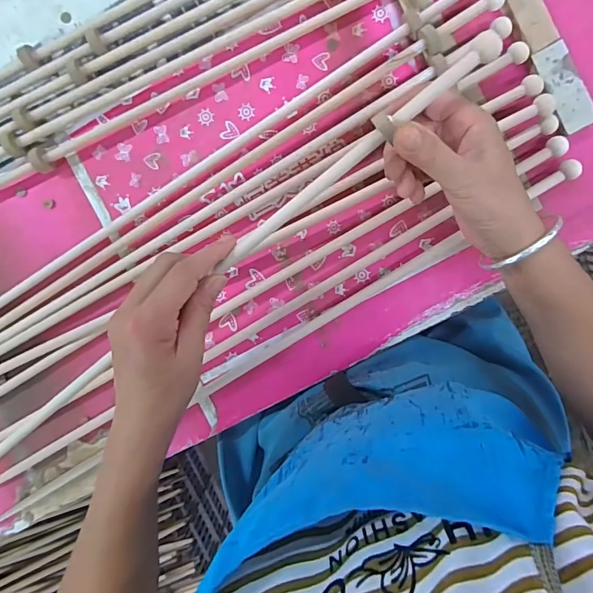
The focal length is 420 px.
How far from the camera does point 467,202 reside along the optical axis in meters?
0.281

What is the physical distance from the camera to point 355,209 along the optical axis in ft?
1.346

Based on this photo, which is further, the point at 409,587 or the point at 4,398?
the point at 4,398

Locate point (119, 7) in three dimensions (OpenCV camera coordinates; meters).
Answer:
(-0.178, -0.295, 0.402)

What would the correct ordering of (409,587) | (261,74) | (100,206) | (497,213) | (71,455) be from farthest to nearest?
(71,455) → (100,206) → (261,74) → (497,213) → (409,587)

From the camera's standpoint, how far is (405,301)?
1.374ft

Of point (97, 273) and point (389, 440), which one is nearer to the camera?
point (389, 440)

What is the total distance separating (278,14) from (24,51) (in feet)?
0.824

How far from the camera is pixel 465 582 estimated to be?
20.9 centimetres

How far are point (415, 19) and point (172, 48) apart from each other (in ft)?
0.787

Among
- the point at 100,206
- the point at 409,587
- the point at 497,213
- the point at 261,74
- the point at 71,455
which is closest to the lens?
the point at 409,587

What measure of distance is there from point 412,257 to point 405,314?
5.8 cm

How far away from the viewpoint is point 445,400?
0.317 meters

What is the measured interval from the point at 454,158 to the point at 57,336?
44.4cm

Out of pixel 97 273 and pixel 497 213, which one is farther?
pixel 97 273

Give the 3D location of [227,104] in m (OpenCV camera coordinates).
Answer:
(-0.068, -0.197, 0.408)

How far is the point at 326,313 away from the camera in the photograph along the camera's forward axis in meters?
0.432

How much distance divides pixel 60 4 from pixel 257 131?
0.792 feet

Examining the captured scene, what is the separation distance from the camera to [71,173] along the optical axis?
0.441 meters

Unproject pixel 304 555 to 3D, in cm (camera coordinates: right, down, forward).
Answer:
(0.6, 15.1, 26.9)

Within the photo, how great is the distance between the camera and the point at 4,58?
1.394 ft

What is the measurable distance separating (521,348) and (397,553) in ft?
0.955

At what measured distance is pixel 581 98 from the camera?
349 millimetres
